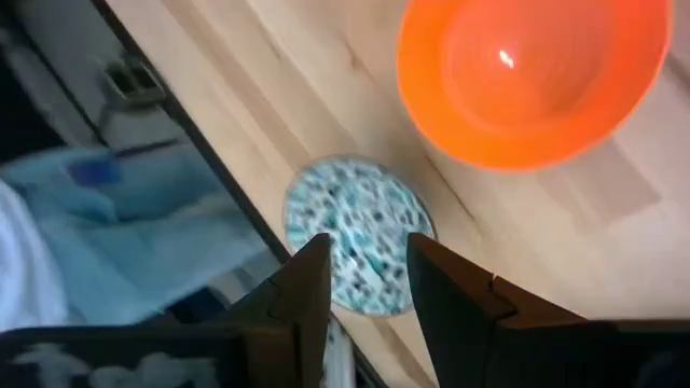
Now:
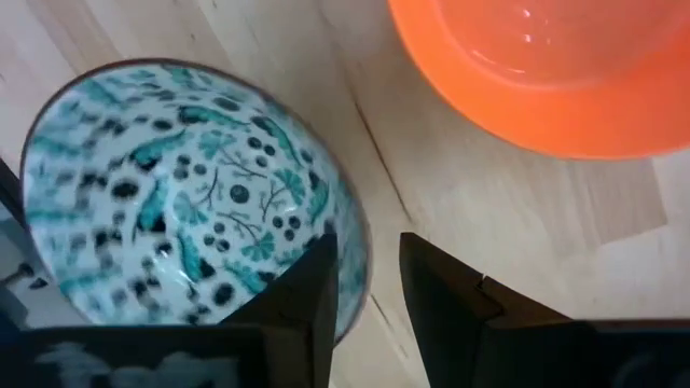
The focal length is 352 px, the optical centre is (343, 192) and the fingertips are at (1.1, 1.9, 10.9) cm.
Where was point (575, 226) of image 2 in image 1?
[589, 211]
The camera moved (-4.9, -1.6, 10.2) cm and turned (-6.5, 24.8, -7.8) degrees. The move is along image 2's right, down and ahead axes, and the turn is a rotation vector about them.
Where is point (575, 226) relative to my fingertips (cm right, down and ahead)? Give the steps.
Match in image 1: (589, 211)
Lens distortion: small
Corrected for the turn = (589, 211) rotated by (6.5, -24.8, 7.8) degrees = (405, 189)
Shift in x = 405 - 575 = -170 px
Pixels from centre = 405 - 343 = 62 px
Depth = (focal length · move right - pixels from centre · move ahead) / shift = (352 · (-4.9) - 62 · 10.2) / (-170) = (-1724.8 - 632.4) / (-170) = -2357.2 / (-170) = 13.9 cm
Right of the camera = (x - centre x) · depth / focal length = (575 - 343) · 13.9 / 352 = 9.2 cm
Down from the camera = (y - centre y) · depth / focal length = (226 - 192) · 13.9 / 352 = 1.3 cm
From the fingertips = (right, down, depth) - fingertips = (9.2, 1.3, 13.9) - (1.1, 1.9, 10.9) = (8.1, -0.6, 3.0) cm
If I closed now, would that point be between the fingertips? no
